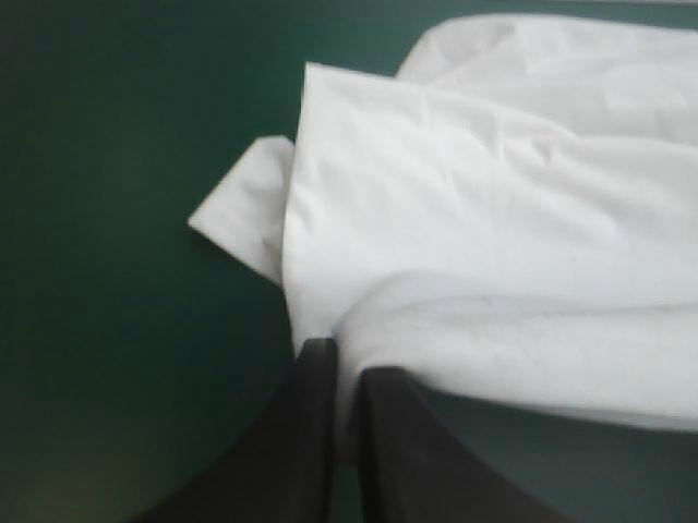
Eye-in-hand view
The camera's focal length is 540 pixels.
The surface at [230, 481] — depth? about 67 mm
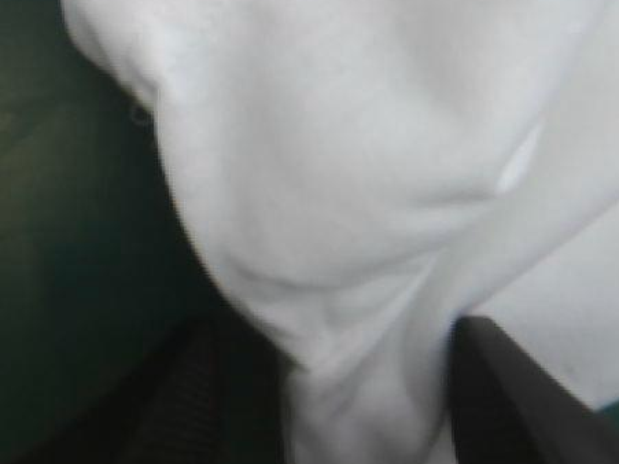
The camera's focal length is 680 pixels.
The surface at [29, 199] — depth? about 121 mm
